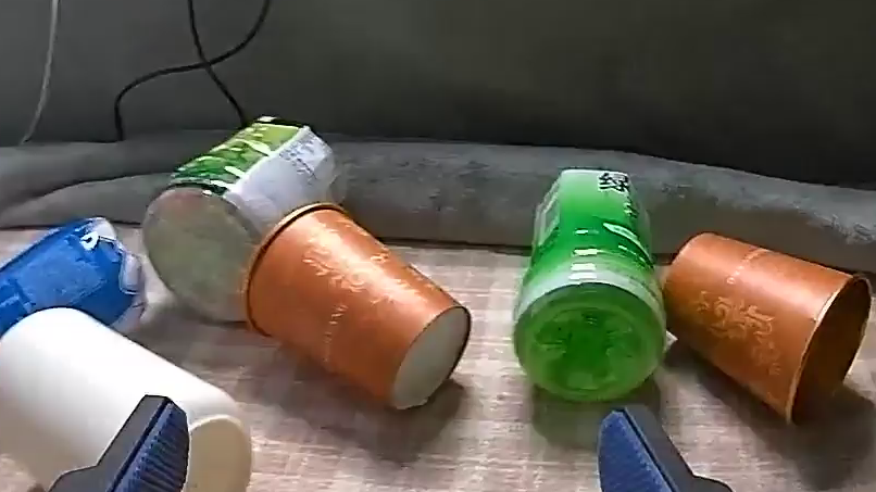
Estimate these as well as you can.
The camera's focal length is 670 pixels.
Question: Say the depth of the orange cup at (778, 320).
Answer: 230 mm

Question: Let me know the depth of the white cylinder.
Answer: 212 mm

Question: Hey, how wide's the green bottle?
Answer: 56 mm

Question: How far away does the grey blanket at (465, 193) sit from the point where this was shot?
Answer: 379 mm

